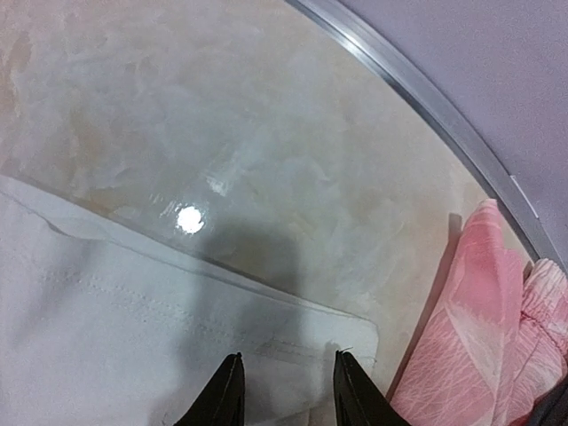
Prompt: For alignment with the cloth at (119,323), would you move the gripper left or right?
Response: Left

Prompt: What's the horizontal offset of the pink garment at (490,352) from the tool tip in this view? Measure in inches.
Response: 3.1 inches right

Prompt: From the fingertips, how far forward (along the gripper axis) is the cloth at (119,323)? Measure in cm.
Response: 0.7 centimeters

